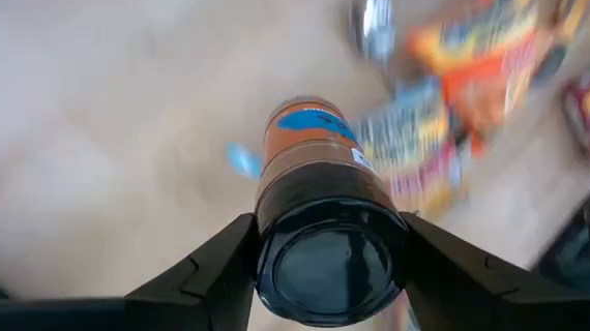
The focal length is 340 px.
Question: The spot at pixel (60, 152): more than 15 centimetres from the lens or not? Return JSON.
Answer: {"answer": true}

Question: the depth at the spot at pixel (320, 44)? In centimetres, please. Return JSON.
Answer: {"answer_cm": 27.1}

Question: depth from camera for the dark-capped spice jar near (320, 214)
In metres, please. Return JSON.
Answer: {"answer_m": 0.080}

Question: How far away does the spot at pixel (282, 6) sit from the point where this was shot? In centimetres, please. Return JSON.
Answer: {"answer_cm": 26.0}

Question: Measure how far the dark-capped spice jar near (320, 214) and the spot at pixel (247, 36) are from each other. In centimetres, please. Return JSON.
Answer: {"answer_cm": 21.2}

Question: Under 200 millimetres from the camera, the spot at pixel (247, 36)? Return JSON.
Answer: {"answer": false}

